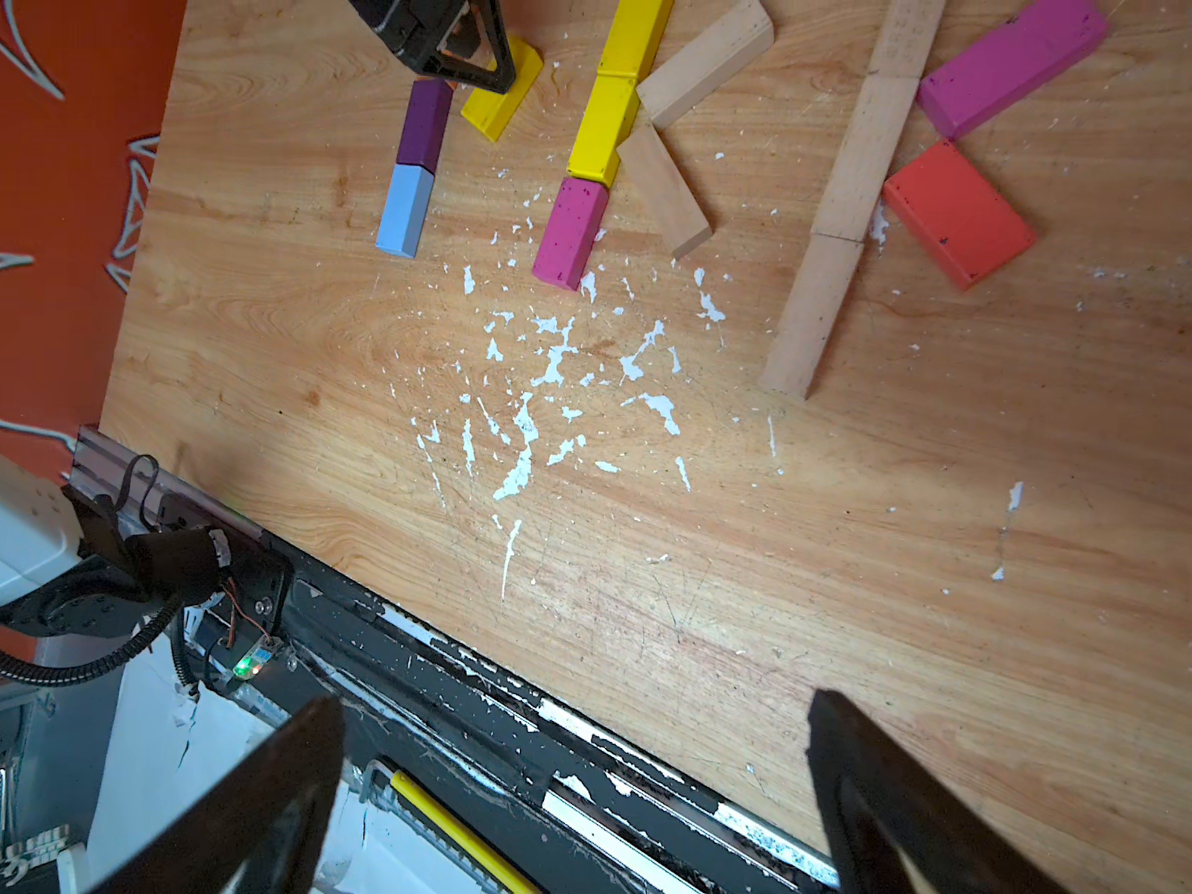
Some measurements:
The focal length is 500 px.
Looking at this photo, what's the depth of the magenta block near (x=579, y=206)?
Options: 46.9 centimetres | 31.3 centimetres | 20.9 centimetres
31.3 centimetres
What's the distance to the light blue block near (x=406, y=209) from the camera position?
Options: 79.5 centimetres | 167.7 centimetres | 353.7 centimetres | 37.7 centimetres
37.7 centimetres
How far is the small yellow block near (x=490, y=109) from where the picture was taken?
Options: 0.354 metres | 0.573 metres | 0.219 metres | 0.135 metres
0.354 metres
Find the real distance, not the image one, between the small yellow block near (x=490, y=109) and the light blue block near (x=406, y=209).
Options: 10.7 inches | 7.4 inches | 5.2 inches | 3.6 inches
3.6 inches
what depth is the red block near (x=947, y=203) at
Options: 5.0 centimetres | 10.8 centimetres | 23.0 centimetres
23.0 centimetres
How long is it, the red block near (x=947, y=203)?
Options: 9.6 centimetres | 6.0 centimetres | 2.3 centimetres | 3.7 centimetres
6.0 centimetres
